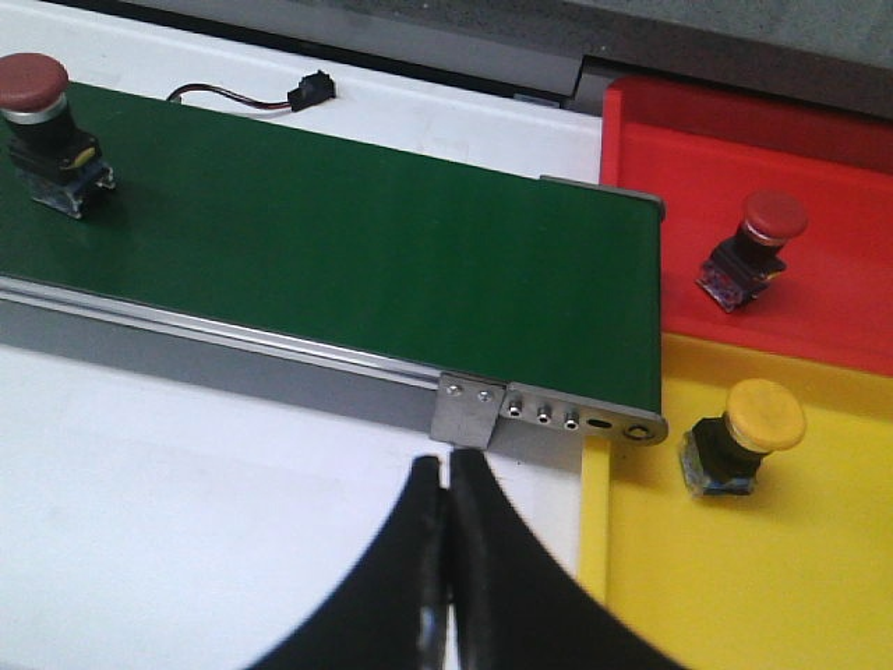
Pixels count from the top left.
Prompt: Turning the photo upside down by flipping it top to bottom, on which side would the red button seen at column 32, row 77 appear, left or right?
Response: left

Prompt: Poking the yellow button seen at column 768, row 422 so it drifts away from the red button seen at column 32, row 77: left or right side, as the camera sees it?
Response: left

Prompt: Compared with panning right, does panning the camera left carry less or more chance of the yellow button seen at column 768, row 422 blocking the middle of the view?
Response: less

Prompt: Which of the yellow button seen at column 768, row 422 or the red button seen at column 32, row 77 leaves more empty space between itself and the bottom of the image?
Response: the red button

